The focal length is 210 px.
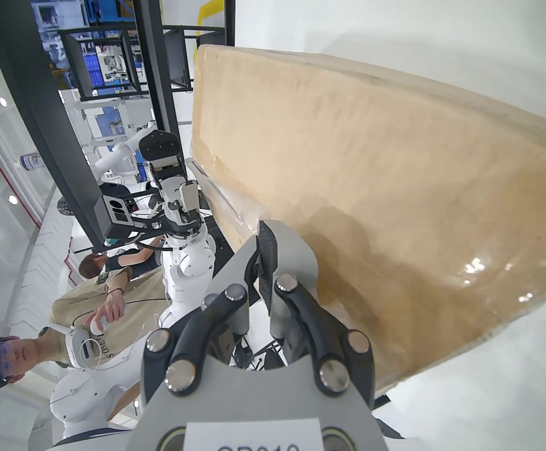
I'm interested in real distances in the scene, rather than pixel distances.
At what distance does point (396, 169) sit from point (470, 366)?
0.291m

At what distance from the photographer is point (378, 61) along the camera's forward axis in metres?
0.210

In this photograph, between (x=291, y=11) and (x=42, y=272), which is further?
(x=42, y=272)

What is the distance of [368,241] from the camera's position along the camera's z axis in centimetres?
9.5

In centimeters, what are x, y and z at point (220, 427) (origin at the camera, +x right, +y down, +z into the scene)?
(-1.1, 4.7, 4.5)

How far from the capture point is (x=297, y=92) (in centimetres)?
11.4

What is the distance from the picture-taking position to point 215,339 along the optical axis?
7.0 centimetres

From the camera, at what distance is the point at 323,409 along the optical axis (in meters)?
0.049

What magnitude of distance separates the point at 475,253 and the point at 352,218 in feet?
0.155

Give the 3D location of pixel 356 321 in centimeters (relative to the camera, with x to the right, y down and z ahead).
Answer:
(4.9, 5.4, 10.9)

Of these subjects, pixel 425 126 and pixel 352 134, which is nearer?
pixel 425 126

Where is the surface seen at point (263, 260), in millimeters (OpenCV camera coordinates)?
(-2, 21, 111)

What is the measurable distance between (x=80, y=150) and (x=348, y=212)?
0.923 meters

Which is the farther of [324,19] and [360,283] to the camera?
[324,19]

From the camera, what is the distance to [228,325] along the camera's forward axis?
0.246ft

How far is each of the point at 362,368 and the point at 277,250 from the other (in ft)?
0.173

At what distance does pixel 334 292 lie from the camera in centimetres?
11.9

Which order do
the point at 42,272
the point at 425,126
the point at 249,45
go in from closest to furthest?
the point at 425,126
the point at 249,45
the point at 42,272

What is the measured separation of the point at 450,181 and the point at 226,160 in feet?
0.581

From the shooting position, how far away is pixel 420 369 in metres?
0.085

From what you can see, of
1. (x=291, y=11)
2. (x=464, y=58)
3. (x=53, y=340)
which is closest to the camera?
(x=464, y=58)

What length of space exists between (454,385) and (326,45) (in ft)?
1.532

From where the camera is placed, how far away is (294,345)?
7.7cm
